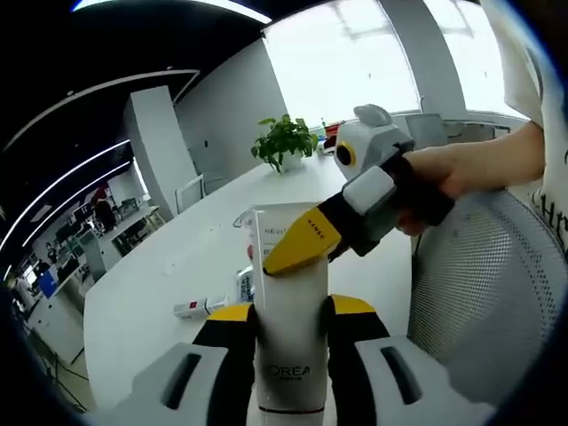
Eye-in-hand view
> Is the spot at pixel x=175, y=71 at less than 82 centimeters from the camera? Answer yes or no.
no
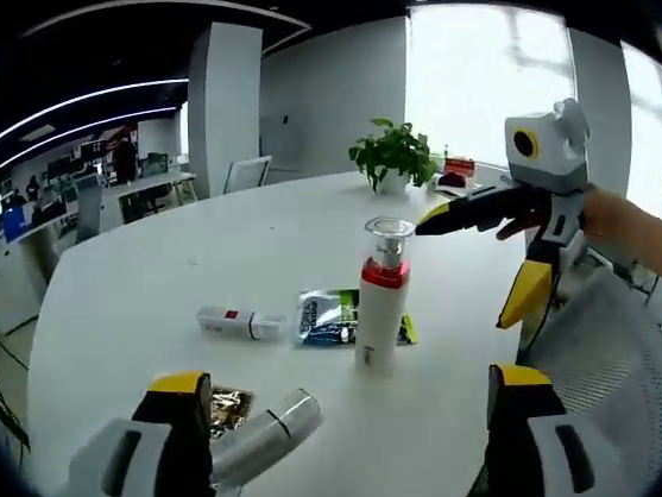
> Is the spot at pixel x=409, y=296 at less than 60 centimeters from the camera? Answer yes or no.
yes
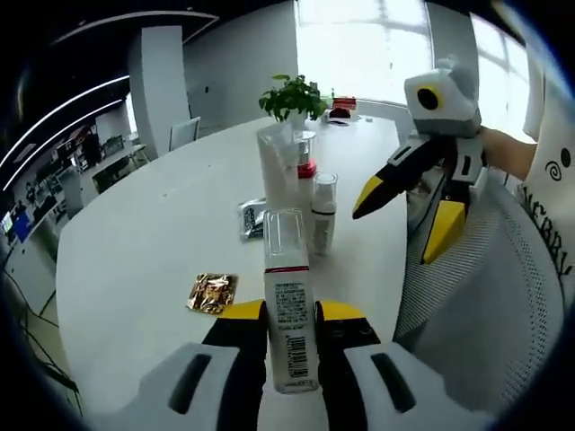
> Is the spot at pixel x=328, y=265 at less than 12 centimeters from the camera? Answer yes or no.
no
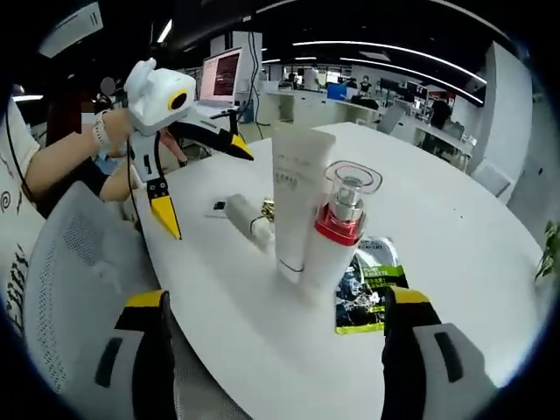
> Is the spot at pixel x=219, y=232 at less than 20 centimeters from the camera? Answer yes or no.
no
